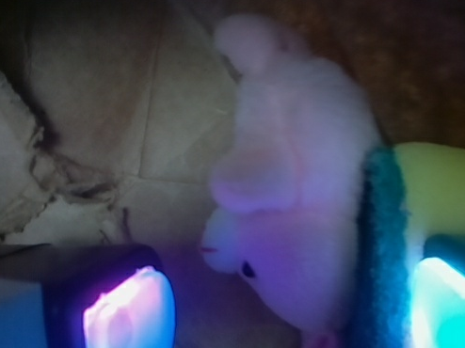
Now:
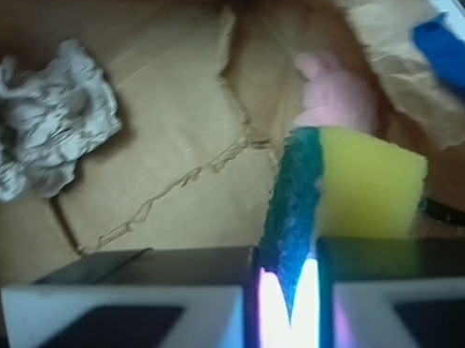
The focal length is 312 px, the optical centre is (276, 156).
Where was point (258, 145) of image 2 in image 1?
[81, 197]
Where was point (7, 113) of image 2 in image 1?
out of view
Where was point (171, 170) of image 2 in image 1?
out of view
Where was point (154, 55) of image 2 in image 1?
out of view
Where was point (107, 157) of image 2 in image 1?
out of view
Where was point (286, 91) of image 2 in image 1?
[154, 74]
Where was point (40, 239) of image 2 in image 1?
out of view
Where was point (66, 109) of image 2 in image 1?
out of view
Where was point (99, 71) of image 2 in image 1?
out of view
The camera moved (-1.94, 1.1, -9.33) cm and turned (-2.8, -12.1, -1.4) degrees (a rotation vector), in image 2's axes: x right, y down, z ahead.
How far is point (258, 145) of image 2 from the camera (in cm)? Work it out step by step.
Same point in image 1: (81, 197)
Lens distortion: too large to triangulate
Depth ≈ 17.1 cm
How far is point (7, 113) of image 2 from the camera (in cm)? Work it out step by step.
Same point in image 1: out of view, so can't triangulate
Depth ≈ 12.7 cm
